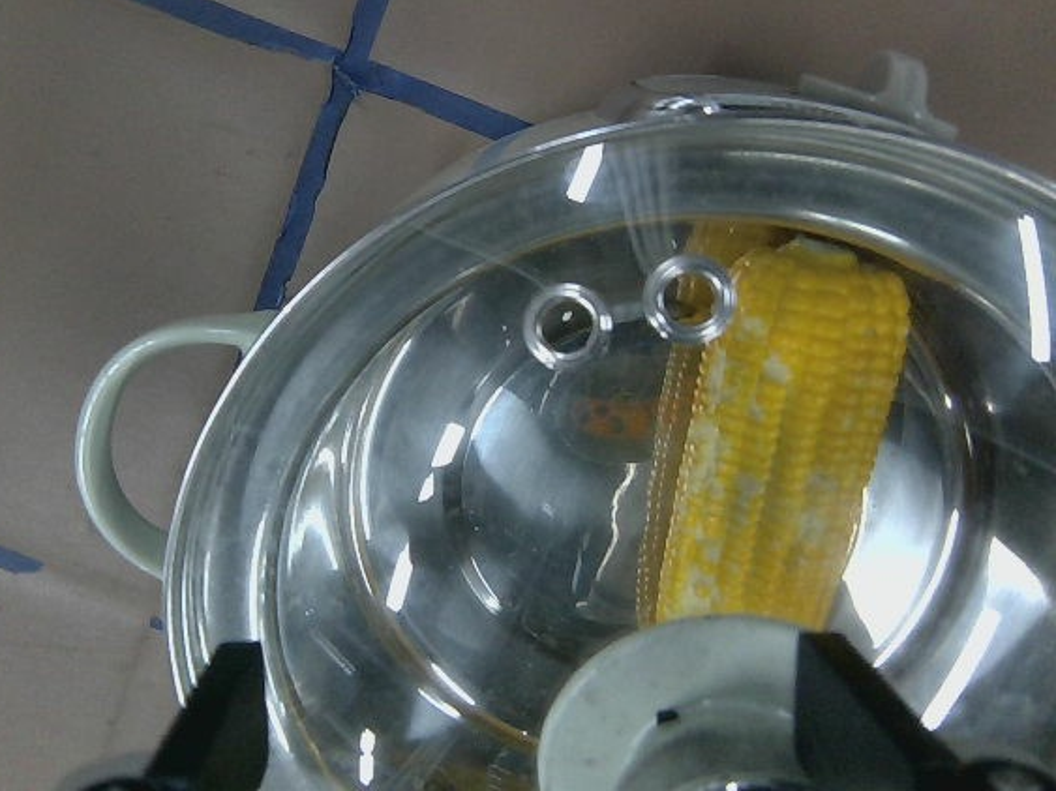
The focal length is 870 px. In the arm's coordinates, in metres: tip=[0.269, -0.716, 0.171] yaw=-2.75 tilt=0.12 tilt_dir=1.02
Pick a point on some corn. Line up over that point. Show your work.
Corn: pixel (796, 388)
Spot straight below the gripper: (533, 439)
Gap right in the image ≈ 0.066 m
Gap up in the image ≈ 0.033 m
Image right, in the arm's axes = (cos(yaw), sin(yaw)) = (cos(-2.75), sin(-2.75)) = (-0.924, -0.382)
Image up, in the arm's axes = (-sin(yaw), cos(yaw)) = (0.382, -0.924)
Move = gap right × image right + gap up × image up = 0.066 × (-0.924, -0.382) + 0.033 × (0.382, -0.924) = (-0.048, -0.056) m
Goal = tip + move = (0.269, -0.716) + (-0.048, -0.056) = (0.221, -0.772) m
Length of the move = √((-0.048)² + (-0.056)²) = 0.074 m
Lined up before moving (within 0.02 m)? 0.074 ≥ 0.02, so no
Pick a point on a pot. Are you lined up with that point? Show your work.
Pot: pixel (415, 505)
Spot straight below the gripper: (533, 439)
Gap right in the image ≈ -0.039 m
Gap up in the image ≈ -0.019 m
Image right, in the arm's axes = (cos(yaw), sin(yaw)) = (cos(-2.75), sin(-2.75)) = (-0.924, -0.382)
Image up, in the arm's axes = (-sin(yaw), cos(yaw)) = (0.382, -0.924)
Move = gap right × image right + gap up × image up = -0.039 × (-0.924, -0.382) + (-0.019) × (0.382, -0.924) = (0.029, 0.032) m
Goal = tip + move = (0.269, -0.716) + (0.029, 0.032) = (0.298, -0.684) m
Length of the move = √(0.029² + 0.032²) = 0.043 m
Lined up (within 0.02 m)? 0.043 ≥ 0.02, so no
